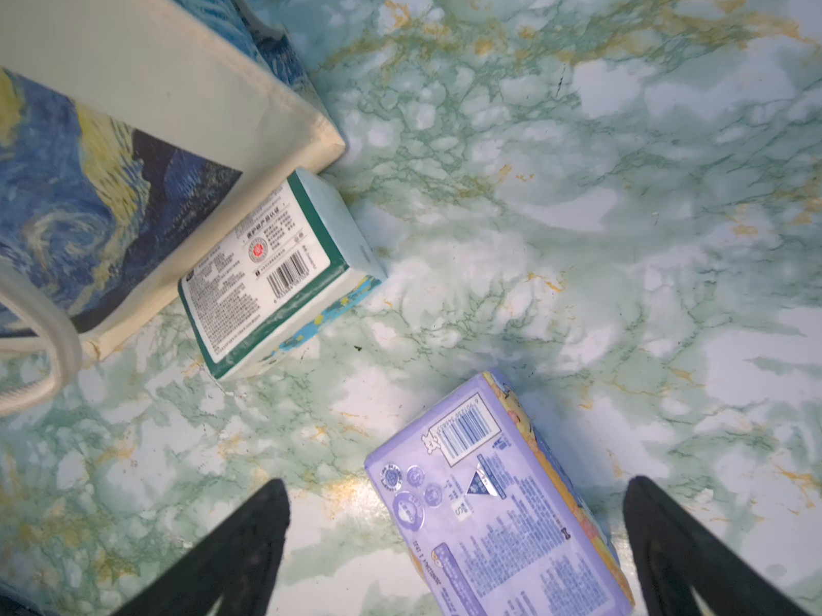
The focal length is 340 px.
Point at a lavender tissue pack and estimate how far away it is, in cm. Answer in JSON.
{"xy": [505, 541], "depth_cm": 19.2}
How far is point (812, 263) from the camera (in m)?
0.212
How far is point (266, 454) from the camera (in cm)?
30.8
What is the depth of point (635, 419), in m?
0.231
